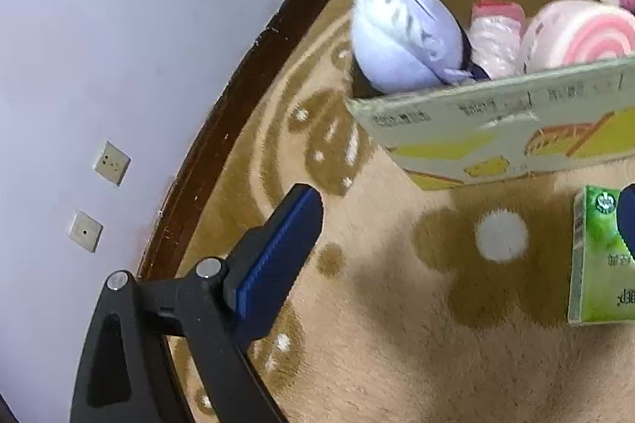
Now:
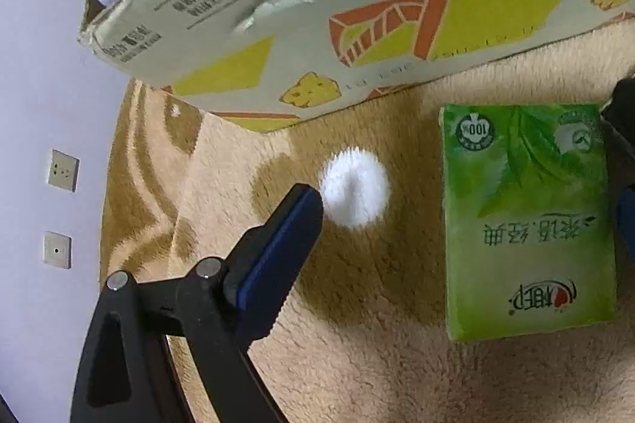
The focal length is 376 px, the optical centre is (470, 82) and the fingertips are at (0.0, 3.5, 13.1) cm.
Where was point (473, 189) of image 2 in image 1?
[603, 234]
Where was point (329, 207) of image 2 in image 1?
[483, 246]
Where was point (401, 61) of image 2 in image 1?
[555, 157]
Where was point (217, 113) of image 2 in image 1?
[410, 171]
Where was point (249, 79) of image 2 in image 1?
[459, 154]
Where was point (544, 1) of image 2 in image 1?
out of view
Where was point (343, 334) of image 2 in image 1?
[480, 335]
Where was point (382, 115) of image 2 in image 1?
[525, 189]
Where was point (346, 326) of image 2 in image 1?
[484, 329]
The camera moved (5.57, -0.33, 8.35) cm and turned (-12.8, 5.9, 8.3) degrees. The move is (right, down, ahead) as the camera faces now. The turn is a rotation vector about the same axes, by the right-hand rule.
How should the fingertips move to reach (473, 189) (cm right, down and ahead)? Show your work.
Same point in image 1: (603, 234)
Lens distortion: too large to triangulate
Depth ≈ 10.6 cm
Right of the camera = (x − centre x) × depth / focal length = (473 − 470) × 10.6 / 376 = 0.1 cm
Down from the camera = (y − centre y) × depth / focal length = (189 − 82) × 10.6 / 376 = 3.0 cm
From the fingertips = (right, down, depth) − fingertips = (0.1, 3.0, 10.6) − (0.0, 3.5, 13.1) = (0.1, -0.5, -2.5) cm
Between the fingers? yes
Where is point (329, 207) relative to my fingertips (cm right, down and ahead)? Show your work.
Same point in image 1: (483, 246)
Lens distortion: too large to triangulate
Depth ≈ 14.7 cm
Right of the camera ≈ -6.0 cm
Down from the camera ≈ 5.4 cm
From the fingertips = (right, down, depth) − fingertips = (-6.0, 5.4, 14.7) − (0.0, 3.5, 13.1) = (-6.0, 1.9, 1.6) cm
Between the fingers? no
